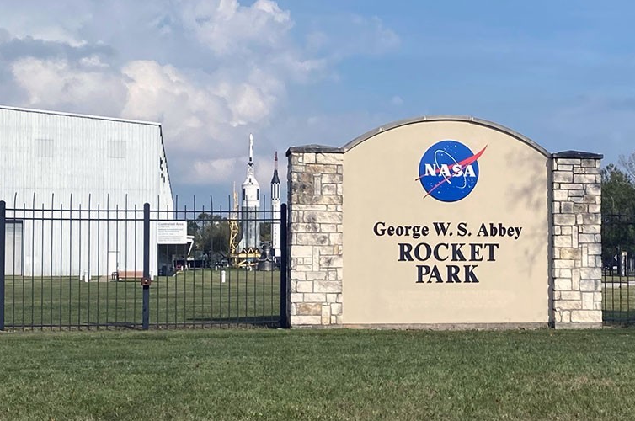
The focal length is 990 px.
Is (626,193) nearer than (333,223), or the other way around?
(333,223)

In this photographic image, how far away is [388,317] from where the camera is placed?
16.4 m

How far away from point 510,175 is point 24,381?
9.31 m

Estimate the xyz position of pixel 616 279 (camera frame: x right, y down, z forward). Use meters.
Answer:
(14.32, 3.30, 49.01)

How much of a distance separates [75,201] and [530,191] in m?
33.3

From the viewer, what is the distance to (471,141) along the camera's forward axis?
54.4 feet

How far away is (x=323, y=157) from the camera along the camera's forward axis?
1602cm

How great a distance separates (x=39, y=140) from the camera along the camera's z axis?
1805 inches

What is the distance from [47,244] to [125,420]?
1459 inches

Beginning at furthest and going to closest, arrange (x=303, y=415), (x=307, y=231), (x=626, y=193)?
(x=626, y=193)
(x=307, y=231)
(x=303, y=415)

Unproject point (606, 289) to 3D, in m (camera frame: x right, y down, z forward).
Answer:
(10.95, 2.96, 38.79)

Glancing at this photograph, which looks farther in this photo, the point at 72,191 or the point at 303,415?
the point at 72,191

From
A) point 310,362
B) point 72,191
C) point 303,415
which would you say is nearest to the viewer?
point 303,415

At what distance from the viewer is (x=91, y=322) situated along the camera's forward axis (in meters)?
18.6

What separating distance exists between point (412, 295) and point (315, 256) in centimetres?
176

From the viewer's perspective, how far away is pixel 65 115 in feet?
152

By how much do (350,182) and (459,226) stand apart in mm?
1971

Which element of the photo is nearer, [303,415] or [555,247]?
[303,415]

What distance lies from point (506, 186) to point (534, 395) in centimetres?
702

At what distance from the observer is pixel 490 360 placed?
39.8ft

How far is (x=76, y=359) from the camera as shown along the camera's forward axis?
12.0m

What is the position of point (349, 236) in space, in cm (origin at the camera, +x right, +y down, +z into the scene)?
(52, 41, 1618)

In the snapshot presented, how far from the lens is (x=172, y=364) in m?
11.6
